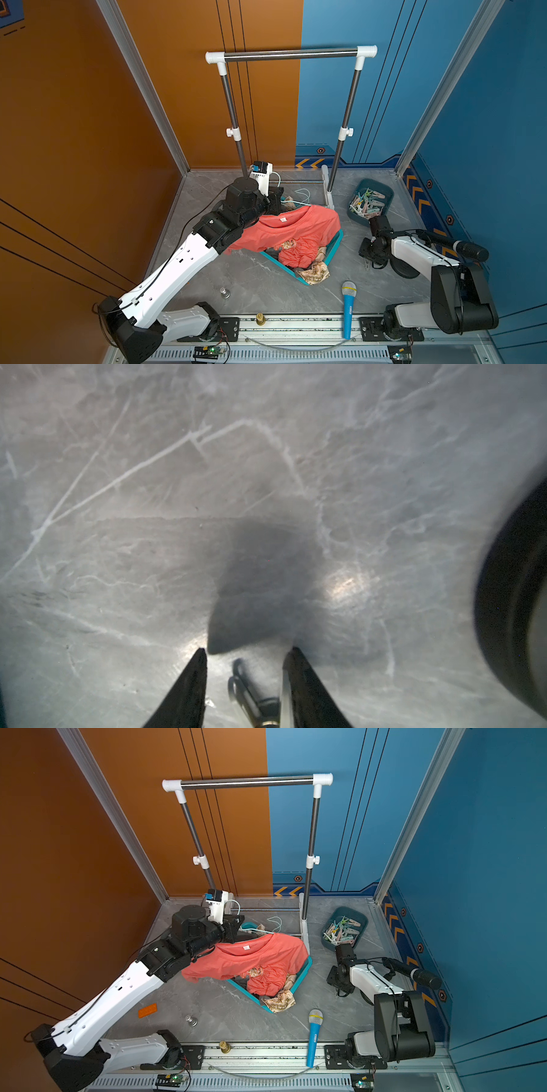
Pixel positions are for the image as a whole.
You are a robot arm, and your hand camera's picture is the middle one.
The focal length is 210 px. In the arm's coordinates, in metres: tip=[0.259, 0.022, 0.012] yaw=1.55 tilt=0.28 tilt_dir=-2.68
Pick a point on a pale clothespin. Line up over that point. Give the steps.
Pale clothespin: at (246, 693)
Spot straight below the gripper: (249, 652)
Gap right in the image ≈ -0.002 m
Gap up in the image ≈ -0.023 m
Image right, in the arm's axes = (cos(yaw), sin(yaw)) = (cos(1.55), sin(1.55)) = (0.021, 1.000)
Image up, in the arm's axes = (-sin(yaw), cos(yaw)) = (-1.000, 0.021)
Move = gap right × image right + gap up × image up = -0.002 × (0.021, 1.000) + (-0.023) × (-1.000, 0.021) = (0.023, -0.002) m
Goal = tip + move = (0.259, 0.022) + (0.023, -0.002) = (0.282, 0.020) m
Length of the move = √(0.023² + (-0.002)²) = 0.023 m
Lined up to begin with (within 0.02 m)? 0.023 ≥ 0.02, so no
